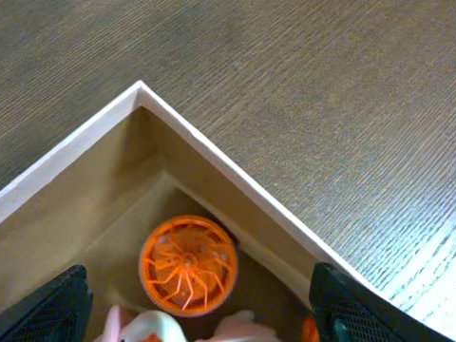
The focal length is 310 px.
Q: Determine whether the gripper is lined up with the orange wheel at [188, 262] to a tolerance of 23 millimetres.
1: No 2: Yes
A: 1
Q: How deep is the orange wheel at [188, 262] relative to the fingertips, in the gripper's pointing direction?
1: 34 millimetres 2: 49 millimetres 3: 24 millimetres 4: 71 millimetres
A: 2
